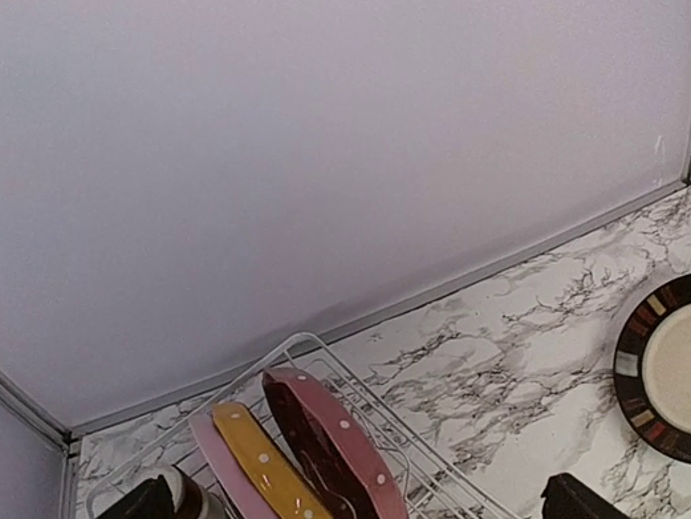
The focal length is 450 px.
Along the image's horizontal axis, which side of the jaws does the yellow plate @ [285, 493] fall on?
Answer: left
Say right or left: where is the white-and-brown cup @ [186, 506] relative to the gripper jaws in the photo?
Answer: left
